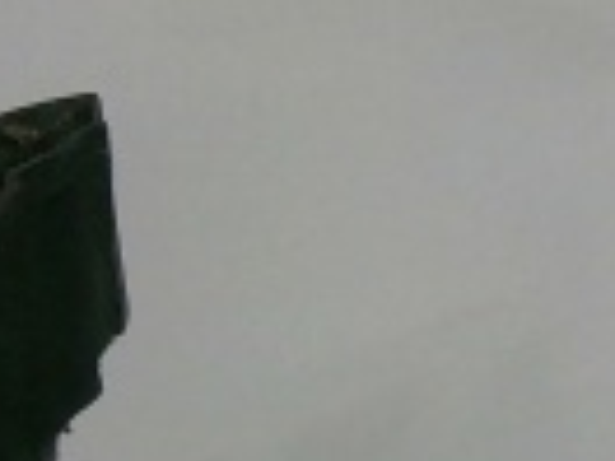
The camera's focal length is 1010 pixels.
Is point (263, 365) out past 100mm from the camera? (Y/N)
Y
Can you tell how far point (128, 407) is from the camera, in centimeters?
It's 19.9cm away.
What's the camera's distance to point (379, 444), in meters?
Close to 0.182m.
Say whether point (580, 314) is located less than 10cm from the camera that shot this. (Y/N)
N
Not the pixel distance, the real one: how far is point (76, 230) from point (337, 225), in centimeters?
My estimate is 13.8cm.
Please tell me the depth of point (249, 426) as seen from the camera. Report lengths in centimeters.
I'd say 19.1cm.
